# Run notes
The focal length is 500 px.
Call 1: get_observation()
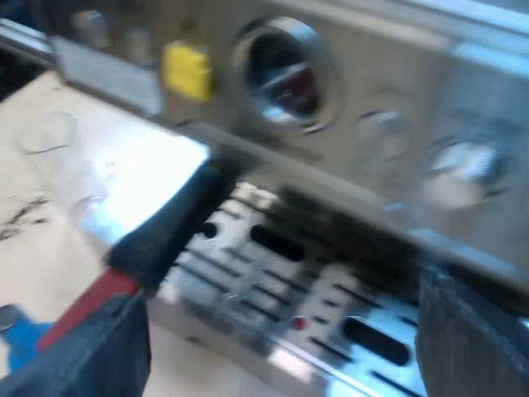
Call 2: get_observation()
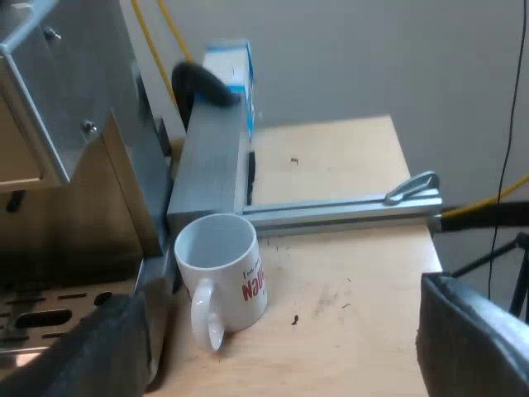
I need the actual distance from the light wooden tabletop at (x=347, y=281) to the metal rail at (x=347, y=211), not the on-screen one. 3.6 inches
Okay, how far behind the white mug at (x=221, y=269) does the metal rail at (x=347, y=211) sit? 5.7 inches
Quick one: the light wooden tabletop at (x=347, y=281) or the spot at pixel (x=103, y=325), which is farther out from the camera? the light wooden tabletop at (x=347, y=281)
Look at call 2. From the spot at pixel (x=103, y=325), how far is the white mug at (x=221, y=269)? 14.6 inches
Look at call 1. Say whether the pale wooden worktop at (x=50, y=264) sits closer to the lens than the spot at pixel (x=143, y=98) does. nope
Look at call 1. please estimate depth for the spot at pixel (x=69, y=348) 3.2 inches
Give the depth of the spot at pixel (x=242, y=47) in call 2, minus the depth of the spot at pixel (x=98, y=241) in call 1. 19.1 inches
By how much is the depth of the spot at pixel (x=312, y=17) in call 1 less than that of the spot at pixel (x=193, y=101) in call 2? 24.6 inches
